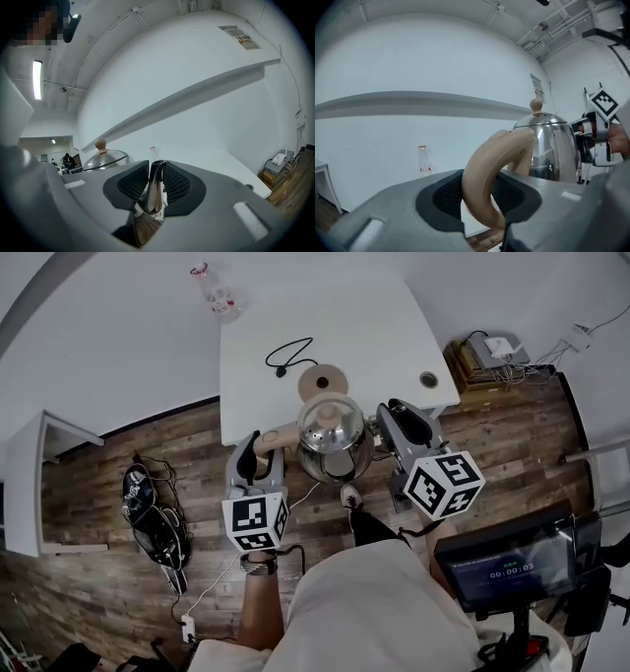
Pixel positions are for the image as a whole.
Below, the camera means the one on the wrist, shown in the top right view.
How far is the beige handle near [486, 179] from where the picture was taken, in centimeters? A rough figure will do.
~8 cm

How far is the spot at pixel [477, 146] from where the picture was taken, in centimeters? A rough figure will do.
~87 cm

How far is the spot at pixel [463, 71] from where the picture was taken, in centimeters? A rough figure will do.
~75 cm

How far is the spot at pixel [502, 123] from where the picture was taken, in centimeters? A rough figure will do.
~104 cm

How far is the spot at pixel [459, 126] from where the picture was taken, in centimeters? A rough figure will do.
~83 cm

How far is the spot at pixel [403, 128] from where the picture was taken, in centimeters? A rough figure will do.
~64 cm

